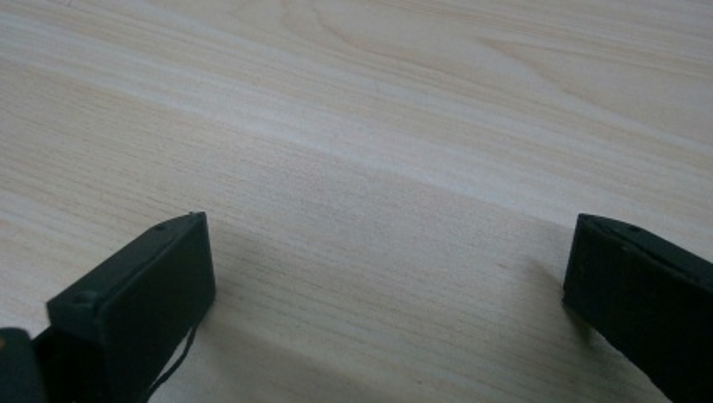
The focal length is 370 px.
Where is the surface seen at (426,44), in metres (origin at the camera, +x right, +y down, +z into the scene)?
(0.028, -0.063, 0.144)

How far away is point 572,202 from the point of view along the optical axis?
0.114 metres

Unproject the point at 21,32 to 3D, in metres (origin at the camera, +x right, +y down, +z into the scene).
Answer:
(-0.134, -0.068, 0.146)

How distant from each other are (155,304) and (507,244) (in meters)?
0.091

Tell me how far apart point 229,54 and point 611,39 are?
0.502ft

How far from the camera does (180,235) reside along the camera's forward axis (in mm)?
71

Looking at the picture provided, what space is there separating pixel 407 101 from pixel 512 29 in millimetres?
60

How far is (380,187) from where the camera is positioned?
11.5 centimetres

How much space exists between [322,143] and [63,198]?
8.2 cm

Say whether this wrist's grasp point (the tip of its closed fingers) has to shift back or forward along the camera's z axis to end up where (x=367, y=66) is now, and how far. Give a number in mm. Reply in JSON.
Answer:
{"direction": "forward", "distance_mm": 26}

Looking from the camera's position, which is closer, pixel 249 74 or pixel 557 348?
pixel 557 348

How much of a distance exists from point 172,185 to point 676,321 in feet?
0.420

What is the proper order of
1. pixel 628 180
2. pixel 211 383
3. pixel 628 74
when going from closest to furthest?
1. pixel 211 383
2. pixel 628 180
3. pixel 628 74

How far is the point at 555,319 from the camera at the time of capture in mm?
97

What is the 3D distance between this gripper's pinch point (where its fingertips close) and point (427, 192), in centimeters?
1.8

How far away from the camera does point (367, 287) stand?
3.98 inches

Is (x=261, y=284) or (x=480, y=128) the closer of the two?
(x=261, y=284)

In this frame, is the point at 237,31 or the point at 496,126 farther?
the point at 237,31

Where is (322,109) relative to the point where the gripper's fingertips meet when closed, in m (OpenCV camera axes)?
(-0.021, -0.041, 0.017)

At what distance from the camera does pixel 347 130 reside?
125 mm

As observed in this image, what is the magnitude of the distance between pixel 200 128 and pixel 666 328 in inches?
5.26

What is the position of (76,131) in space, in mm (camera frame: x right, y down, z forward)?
(-95, -24, 124)

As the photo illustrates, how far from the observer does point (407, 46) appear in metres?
0.144

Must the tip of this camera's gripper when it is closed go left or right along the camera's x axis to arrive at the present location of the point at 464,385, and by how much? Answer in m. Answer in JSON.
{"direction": "right", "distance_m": 0.018}

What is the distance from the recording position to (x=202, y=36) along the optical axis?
14.5 cm

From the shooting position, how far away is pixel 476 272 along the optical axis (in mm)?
103

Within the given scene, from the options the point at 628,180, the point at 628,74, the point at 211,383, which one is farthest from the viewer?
the point at 628,74
